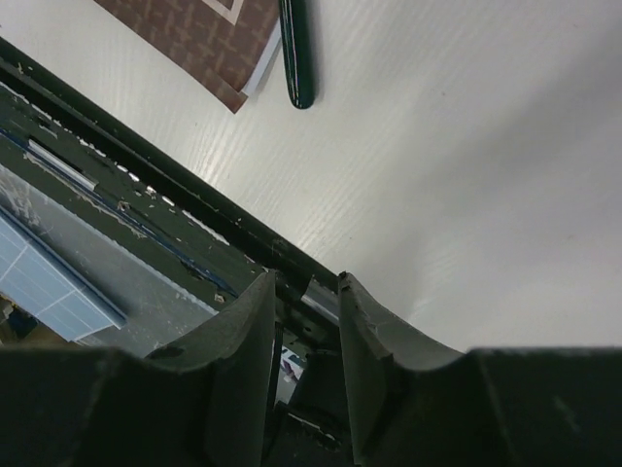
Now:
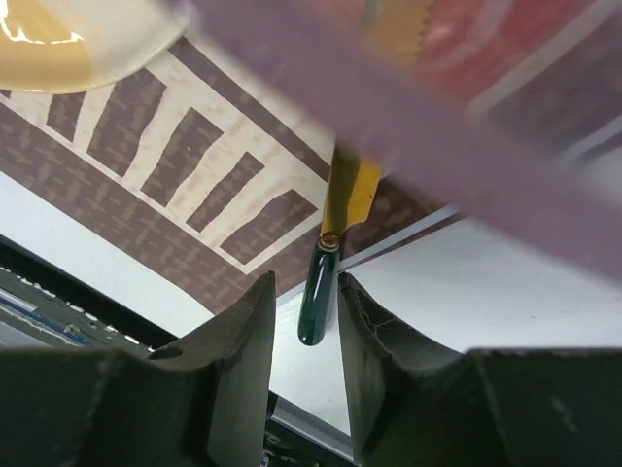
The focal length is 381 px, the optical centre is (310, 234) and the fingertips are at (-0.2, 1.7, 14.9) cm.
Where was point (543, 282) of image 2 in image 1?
out of view
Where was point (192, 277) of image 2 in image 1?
[193, 50]
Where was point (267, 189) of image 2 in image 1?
out of view
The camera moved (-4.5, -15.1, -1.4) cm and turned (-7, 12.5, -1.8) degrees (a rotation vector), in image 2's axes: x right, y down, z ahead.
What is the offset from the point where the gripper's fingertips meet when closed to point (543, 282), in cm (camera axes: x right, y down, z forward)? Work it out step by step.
In image 1: out of view, so can't triangulate
Estimated depth ≈ 13.8 cm
Right of the camera = (x - centre x) × depth / focal length = (543 - 310) × 13.8 / 381 = 8.4 cm
Down from the camera = (y - centre y) × depth / focal length = (282 - 234) × 13.8 / 381 = 1.7 cm
Offset = (right, down, depth) - fingertips = (8.4, 1.7, 13.8) - (-0.2, 1.7, 14.9) = (8.6, 0.0, -1.1) cm
Would closing now pinch that exact spot? no
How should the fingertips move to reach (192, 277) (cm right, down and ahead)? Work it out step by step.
In image 1: (193, 50)
Lens distortion: small
Corrected for the turn = (193, 50) rotated by (7, -12.5, 1.8) degrees = (88, -40)
Parallax in y = -40 - 277 = -317 px
Pixels from centre = -40 - 234 = -274 px
Depth = (focal length × move down - pixels from centre × move ahead) / parallax = (381 × (-15.1) - (-274) × (-1.4)) / (-317) = (-5753.1 - 383.6) / (-317) = -6136.7 / (-317) = 19.4 cm
Right of the camera = (x - centre x) × depth / focal length = (192 - 310) × 19.4 / 381 = -6.0 cm
Down from the camera = (y - centre y) × depth / focal length = (277 - 234) × 19.4 / 381 = 2.2 cm
Offset = (right, down, depth) - fingertips = (-6.0, 2.2, 19.4) - (-0.2, 1.7, 14.9) = (-5.8, 0.5, 4.5) cm
Would closing now pinch that exact spot? no
